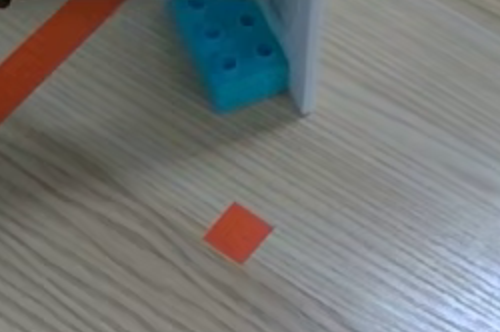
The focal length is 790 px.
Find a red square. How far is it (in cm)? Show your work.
Location: (241, 231)
Endpoints: (223, 252), (253, 212)
Size in pixels = √((253 - 223)² + (252 - 212)²) = 50 px
True size ≈ 2.0 cm
Distance from the camera = focal length · true size / size in pixels = 790 · 2.0 / 50 = 31.6 cm
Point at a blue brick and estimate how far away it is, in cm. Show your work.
Location: (235, 51)
Endpoints: (192, 61), (268, 27)
Size in pixels = √((268 - 192)² + (61 - 27)²) = 83 px
True size ≈ 3.5 cm
Distance from the camera = focal length · true size / size in pixels = 790 · 3.5 / 83 = 33.3 cm
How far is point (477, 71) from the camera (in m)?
0.36
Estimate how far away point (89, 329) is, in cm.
28.4
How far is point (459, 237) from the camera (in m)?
0.32
